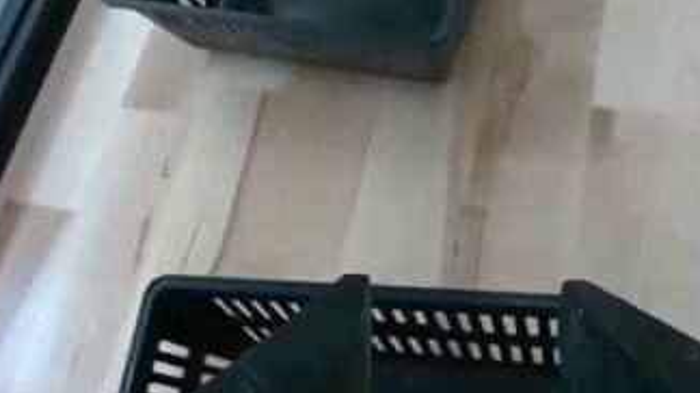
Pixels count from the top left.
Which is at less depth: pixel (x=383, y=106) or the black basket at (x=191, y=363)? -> The black basket at (x=191, y=363), it seems.
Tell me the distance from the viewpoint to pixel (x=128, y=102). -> Approximately 34.7 centimeters.
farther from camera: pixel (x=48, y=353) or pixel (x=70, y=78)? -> Pixel (x=70, y=78) is further.
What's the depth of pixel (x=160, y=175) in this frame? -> Approximately 32.3 centimeters.
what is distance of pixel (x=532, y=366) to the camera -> Close to 23.2 centimeters.
